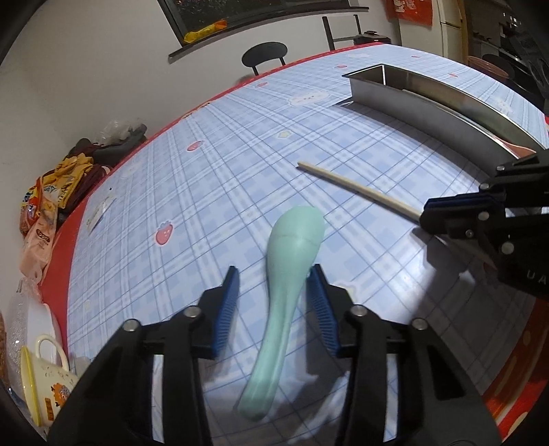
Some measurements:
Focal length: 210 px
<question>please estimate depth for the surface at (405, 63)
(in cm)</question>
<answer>32.1 centimetres</answer>
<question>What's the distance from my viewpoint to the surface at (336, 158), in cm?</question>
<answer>18.6 centimetres</answer>
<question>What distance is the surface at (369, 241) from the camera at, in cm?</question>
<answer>13.1 centimetres</answer>
